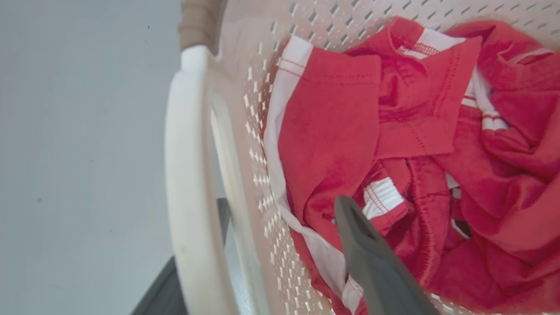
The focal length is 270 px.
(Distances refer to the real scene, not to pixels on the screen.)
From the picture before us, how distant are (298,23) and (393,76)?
0.222ft

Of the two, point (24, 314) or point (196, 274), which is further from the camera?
point (24, 314)

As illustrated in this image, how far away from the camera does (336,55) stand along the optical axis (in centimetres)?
15.7

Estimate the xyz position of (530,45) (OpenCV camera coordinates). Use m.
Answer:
(0.174, -0.078, 0.179)

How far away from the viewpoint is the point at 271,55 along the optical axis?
12.8 cm

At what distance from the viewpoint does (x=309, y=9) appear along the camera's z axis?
129 mm

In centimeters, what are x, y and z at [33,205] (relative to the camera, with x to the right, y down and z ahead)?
(-18.1, 3.5, 19.1)

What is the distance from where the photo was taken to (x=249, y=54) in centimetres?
11.0

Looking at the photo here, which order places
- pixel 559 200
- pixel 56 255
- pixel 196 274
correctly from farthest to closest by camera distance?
pixel 56 255 → pixel 559 200 → pixel 196 274

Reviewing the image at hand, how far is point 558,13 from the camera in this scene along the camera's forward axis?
16.1 cm

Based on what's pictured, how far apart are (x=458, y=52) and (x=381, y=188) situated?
0.094 meters

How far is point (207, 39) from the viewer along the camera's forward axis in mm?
71

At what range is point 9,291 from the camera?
7.21 inches

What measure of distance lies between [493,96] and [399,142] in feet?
0.282

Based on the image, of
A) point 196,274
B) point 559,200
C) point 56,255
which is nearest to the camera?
point 196,274

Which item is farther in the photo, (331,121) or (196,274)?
(331,121)

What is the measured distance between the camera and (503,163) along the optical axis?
0.162m

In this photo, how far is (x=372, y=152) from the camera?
0.153 m

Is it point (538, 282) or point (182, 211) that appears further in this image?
point (538, 282)

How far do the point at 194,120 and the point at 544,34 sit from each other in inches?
9.75

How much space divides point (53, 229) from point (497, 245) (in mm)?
307

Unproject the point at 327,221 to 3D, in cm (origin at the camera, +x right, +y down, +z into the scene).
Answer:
(2.9, 3.9, 15.9)

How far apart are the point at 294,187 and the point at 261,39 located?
0.079 m
